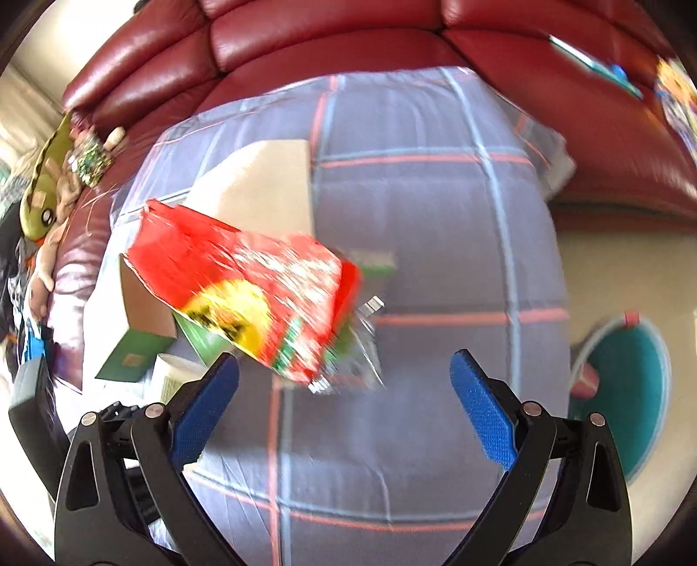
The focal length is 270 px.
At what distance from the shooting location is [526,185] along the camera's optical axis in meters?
0.188

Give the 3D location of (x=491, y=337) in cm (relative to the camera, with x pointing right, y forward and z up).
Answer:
(10.1, 16.1, -3.9)

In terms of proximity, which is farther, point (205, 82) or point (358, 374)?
point (205, 82)

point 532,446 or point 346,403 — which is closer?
point 532,446

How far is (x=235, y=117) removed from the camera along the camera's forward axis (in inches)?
13.25

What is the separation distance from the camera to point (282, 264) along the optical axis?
0.165 metres

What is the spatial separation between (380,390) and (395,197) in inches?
5.96

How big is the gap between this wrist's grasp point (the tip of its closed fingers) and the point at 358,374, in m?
0.055

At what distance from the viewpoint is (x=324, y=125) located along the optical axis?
26.9 centimetres

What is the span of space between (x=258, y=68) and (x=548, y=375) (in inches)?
32.20

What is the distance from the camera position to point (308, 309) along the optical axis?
0.149 m

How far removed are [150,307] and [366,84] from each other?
38.3cm

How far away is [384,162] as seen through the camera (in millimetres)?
230

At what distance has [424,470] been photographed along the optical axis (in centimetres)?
14.2

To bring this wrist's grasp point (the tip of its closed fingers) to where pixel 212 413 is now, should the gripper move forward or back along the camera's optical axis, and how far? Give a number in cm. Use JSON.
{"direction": "back", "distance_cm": 4.7}

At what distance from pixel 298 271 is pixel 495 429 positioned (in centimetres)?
13.0

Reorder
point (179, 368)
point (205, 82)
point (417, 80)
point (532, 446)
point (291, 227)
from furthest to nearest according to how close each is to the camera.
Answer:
point (205, 82) → point (417, 80) → point (291, 227) → point (179, 368) → point (532, 446)

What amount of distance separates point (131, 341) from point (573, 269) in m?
0.928

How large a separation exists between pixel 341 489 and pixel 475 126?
348mm

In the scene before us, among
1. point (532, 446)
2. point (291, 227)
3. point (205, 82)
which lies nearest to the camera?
point (532, 446)

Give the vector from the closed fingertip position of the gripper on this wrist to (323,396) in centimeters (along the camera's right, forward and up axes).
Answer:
(-1.6, 4.6, -4.5)

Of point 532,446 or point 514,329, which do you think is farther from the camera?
point 514,329

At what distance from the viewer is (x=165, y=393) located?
15.2 centimetres

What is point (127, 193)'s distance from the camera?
41.0cm

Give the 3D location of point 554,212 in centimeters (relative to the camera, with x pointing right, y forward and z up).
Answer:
(43.1, 41.2, 14.1)

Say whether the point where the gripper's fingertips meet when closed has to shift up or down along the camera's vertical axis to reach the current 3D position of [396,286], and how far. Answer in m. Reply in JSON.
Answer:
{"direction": "up", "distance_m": 0.032}

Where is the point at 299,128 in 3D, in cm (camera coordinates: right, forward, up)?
(-5.4, 27.8, 18.1)
